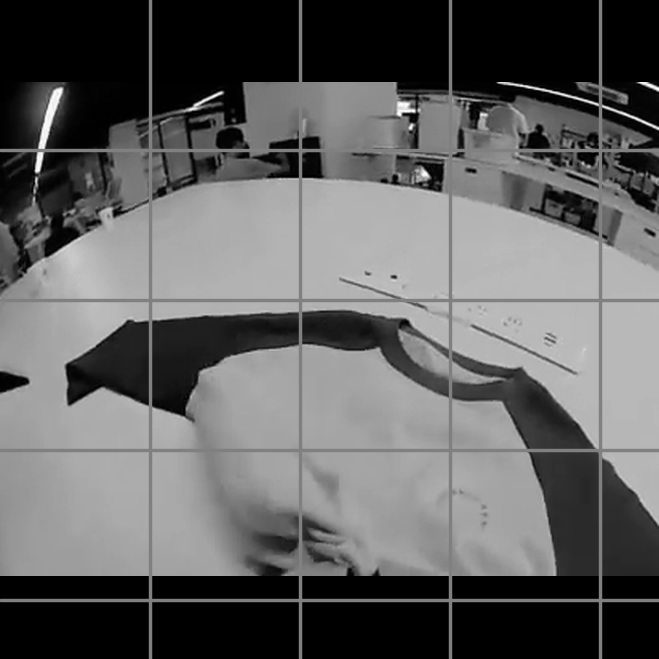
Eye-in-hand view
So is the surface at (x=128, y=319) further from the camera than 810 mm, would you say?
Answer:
No.
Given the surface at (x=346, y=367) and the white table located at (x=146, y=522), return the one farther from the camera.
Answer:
The surface at (x=346, y=367).
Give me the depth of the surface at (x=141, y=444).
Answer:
Approx. 231 mm.
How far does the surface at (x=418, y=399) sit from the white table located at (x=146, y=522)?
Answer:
Approx. 213 mm.
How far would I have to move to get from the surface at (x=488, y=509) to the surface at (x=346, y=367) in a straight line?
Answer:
Approx. 154 mm.
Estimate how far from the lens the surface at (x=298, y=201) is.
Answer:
Approx. 837 mm.
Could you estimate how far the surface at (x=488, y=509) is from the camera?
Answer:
Approx. 159 mm.
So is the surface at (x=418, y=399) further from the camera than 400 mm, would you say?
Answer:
No.
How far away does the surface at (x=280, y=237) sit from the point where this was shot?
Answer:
Approx. 586 mm.
